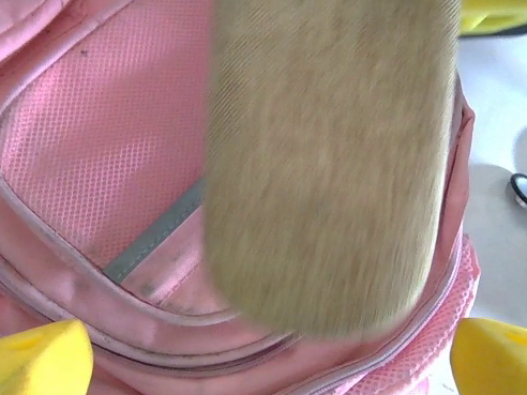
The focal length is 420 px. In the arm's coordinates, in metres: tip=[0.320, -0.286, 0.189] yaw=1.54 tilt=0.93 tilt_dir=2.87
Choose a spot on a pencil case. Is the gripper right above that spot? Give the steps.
Pencil case: pixel (328, 143)
Where the gripper would land: (271, 340)
Gap right in the image ~ 0.005 m
Gap up in the image ~ 0.037 m
Image right, in the arm's axes = (cos(yaw), sin(yaw)) = (cos(1.54), sin(1.54)) = (0.031, 1.000)
Image up, in the arm's axes = (-sin(yaw), cos(yaw)) = (-1.000, 0.031)
Move = gap right * image right + gap up * image up = 0.005 * (0.031, 1.000) + 0.037 * (-1.000, 0.031) = (-0.037, 0.006) m
New position = tip + move = (0.320, -0.286) + (-0.037, 0.006) = (0.283, -0.280) m
Length of the move = sqrt((-0.037)**2 + 0.006**2) = 0.037 m
Lined up (within 0.02 m)? 0.037 >= 0.02, so no
